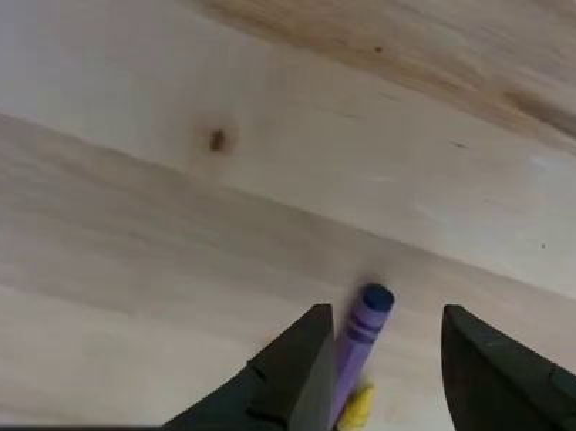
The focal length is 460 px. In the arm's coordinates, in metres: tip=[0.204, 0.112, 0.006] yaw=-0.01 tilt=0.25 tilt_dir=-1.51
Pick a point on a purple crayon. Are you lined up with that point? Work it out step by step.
Purple crayon: at (363, 326)
Spot straight below the gripper: (393, 296)
Error right in the image: about -0.008 m
Error up in the image: about -0.007 m
Image right, in the arm's axes = (cos(yaw), sin(yaw)) = (cos(-0.01), sin(-0.01)) = (1.000, -0.010)
Image up, in the arm's axes = (-sin(yaw), cos(yaw)) = (0.010, 1.000)
Move = error right * image right + error up * image up = -0.008 * (1.000, -0.010) + (-0.007) * (0.010, 1.000) = (-0.008, -0.007) m
Target = tip + move = (0.204, 0.112) + (-0.008, -0.007) = (0.196, 0.105) m
Distance to move = sqrt((-0.008)^2 + (-0.007)^2) = 0.011 m
Lined up (within 0.02 m)? 0.011 < 0.02, so yes
